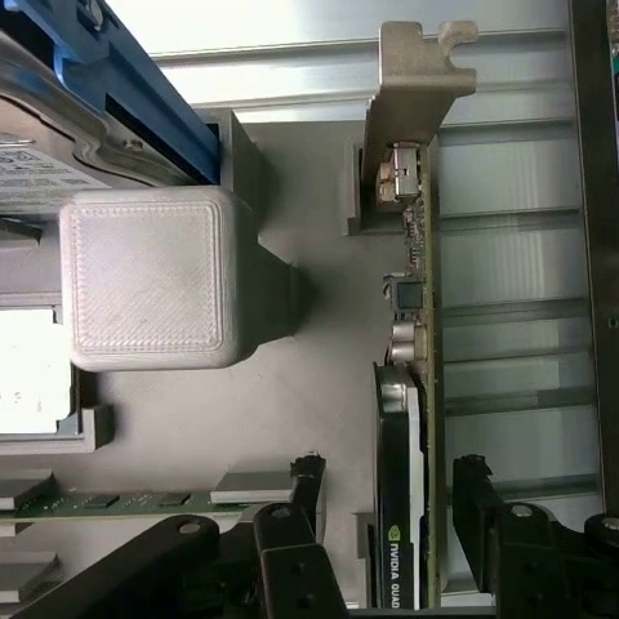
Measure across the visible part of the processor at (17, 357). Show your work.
Real size ≈ 5.0 cm
Edges: (15, 310), (21, 435)
Size in pixels = √((21 − 15)² + (435 − 310)²) = 125 px
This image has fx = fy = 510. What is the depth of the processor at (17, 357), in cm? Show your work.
Distance from the camera = focal length × real size ÷ size in pixels = 510 × 5.0 ÷ 125 = 20.4 cm
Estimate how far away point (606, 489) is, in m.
0.21
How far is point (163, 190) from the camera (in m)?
0.08
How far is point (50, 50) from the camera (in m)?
0.09
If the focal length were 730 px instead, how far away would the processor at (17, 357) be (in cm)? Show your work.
Distance from the camera = focal length × real size ÷ size in pixels = 730 × 5.0 ÷ 125 = 29.2 cm
